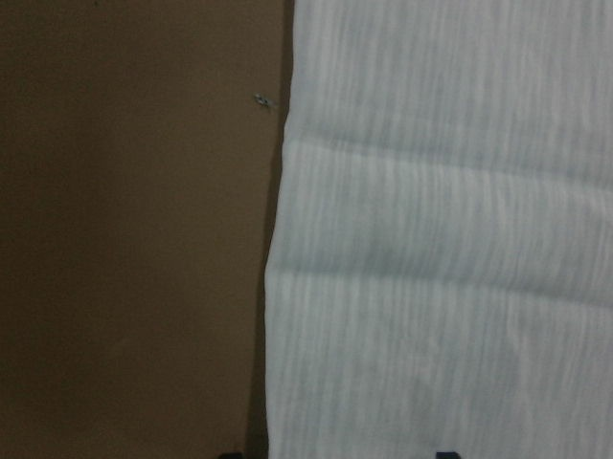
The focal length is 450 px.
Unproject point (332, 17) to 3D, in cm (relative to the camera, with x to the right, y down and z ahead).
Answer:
(0.9, -7.4, 15.3)

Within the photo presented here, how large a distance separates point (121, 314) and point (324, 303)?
0.07 meters

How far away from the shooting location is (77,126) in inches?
5.75

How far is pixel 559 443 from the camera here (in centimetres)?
15.4

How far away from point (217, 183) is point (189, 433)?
83mm

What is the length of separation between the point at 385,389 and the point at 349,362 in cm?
1.5

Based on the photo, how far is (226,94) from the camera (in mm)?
150

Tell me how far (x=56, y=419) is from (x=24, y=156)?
0.09 meters

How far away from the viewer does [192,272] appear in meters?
0.15

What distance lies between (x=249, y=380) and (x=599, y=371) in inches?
4.80

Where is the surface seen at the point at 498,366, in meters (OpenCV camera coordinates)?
(0.066, 0.046, 0.153)

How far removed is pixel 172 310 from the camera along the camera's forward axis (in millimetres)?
146

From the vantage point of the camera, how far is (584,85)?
0.16 m

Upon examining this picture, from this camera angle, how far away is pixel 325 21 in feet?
0.50

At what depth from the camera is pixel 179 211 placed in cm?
14.8

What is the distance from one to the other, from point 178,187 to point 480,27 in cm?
11.9

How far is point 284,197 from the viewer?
0.15 metres

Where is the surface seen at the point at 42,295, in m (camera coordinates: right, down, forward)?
(-0.085, 0.021, 0.143)
